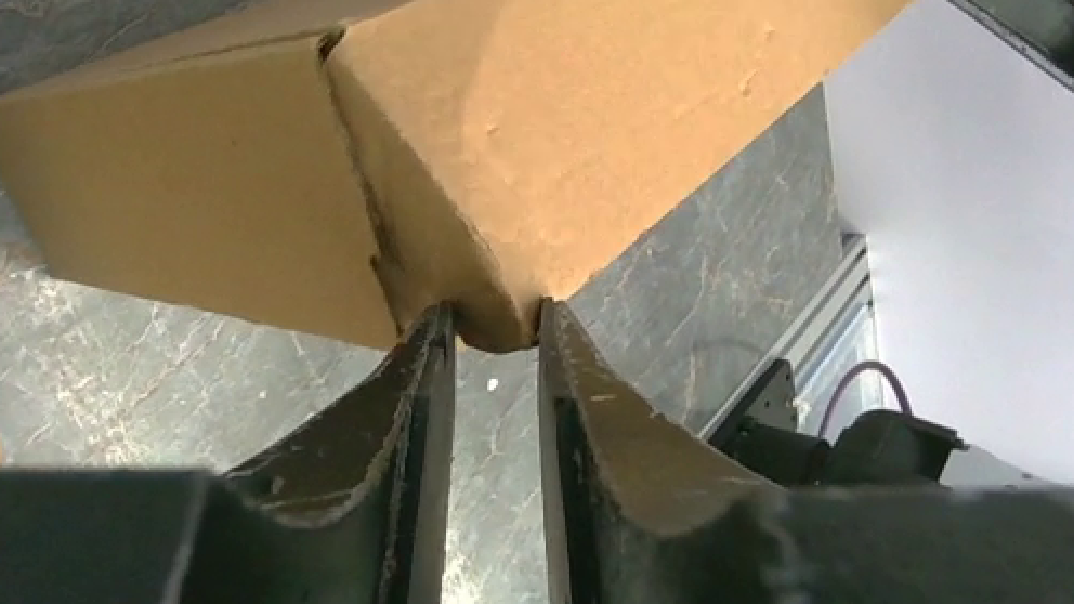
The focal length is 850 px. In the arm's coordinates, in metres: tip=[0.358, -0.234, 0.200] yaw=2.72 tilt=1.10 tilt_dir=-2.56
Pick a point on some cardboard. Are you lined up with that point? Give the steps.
Cardboard: at (455, 120)
Spot straight below the gripper: (491, 320)
Gap right in the image ≈ -0.008 m
Gap up in the image ≈ 0.035 m
Image right, in the arm's axes = (cos(yaw), sin(yaw)) = (cos(2.72), sin(2.72)) = (-0.912, 0.409)
Image up, in the arm's axes = (-sin(yaw), cos(yaw)) = (-0.409, -0.912)
Move = gap right × image right + gap up × image up = -0.008 × (-0.912, 0.409) + 0.035 × (-0.409, -0.912) = (-0.007, -0.035) m
New position = tip + move = (0.358, -0.234) + (-0.007, -0.035) = (0.351, -0.269) m
Distance to move = √((-0.007)² + (-0.035)²) = 0.036 m
Lined up (within 0.02 m)? 0.036 ≥ 0.02, so no
